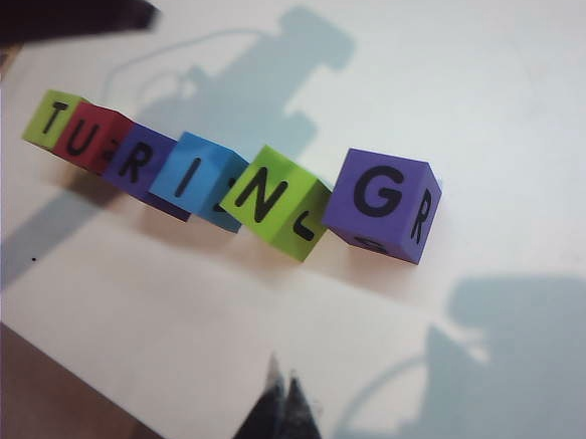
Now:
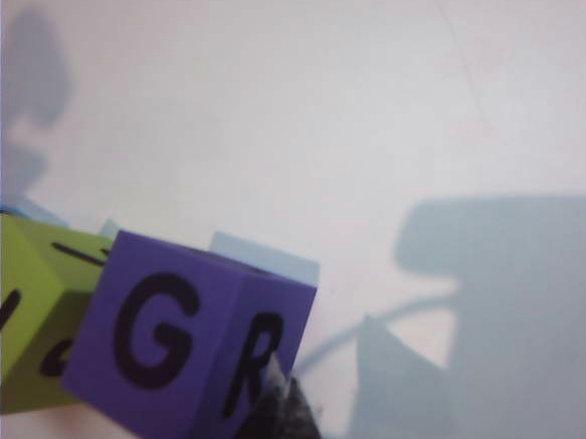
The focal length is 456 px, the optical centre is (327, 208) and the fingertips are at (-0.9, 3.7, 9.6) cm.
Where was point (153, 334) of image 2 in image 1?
[378, 192]
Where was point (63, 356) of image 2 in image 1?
[302, 222]
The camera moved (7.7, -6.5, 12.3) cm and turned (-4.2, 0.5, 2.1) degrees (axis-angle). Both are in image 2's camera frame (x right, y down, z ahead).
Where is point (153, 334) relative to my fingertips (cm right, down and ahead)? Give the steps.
Same point in image 1: (378, 192)
Lens distortion: small
Corrected for the turn = (378, 192) rotated by (4.2, -0.5, -2.1) degrees = (373, 157)
Parallax in x = 373 − 153 = 220 px
Pixels from centre = 373 − 327 = 46 px
Depth = (focal length × move right − pixels from centre × move ahead) ÷ parallax = (456 × 7.7 − 46 × 12.3) ÷ 220 = (3511.2 − 565.8) ÷ 220 = 2945.4 ÷ 220 = 13.4 cm
Right of the camera = (x − centre x) × depth ÷ focal length = (153 − 327) × 13.4 ÷ 456 = -5.1 cm
Down from the camera = (y − centre y) × depth ÷ focal length = (334 − 208) × 13.4 ÷ 456 = 3.7 cm
Offset = (right, down, depth) − fingertips = (-5.1, 3.7, 13.4) − (-0.9, 3.7, 9.6) = (-4.2, 0.0, 3.8) cm
Would the fingertips close on that exact spot? no
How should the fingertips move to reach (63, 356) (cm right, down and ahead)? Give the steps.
Same point in image 1: (302, 222)
Lens distortion: small
Corrected for the turn = (302, 222) rotated by (4.2, -0.5, -2.1) degrees = (298, 190)
Parallax in x = 298 − 63 = 235 px
Pixels from centre = 298 − 327 = -29 px
Depth = (focal length × move right − pixels from centre × move ahead) ÷ parallax = (456 × 7.7 − (-29) × 12.3) ÷ 235 = (3511.2 − (-356.7)) ÷ 235 = 3867.9 ÷ 235 = 16.5 cm
Right of the camera = (x − centre x) × depth ÷ focal length = (63 − 327) × 16.5 ÷ 456 = -9.6 cm
Down from the camera = (y − centre y) × depth ÷ focal length = (356 − 208) × 16.5 ÷ 456 = 5.4 cm
Offset = (right, down, depth) − fingertips = (-9.6, 5.4, 16.5) − (-0.9, 3.7, 9.6) = (-8.7, 1.7, 6.9) cm
Would the fingertips close on that exact spot? no
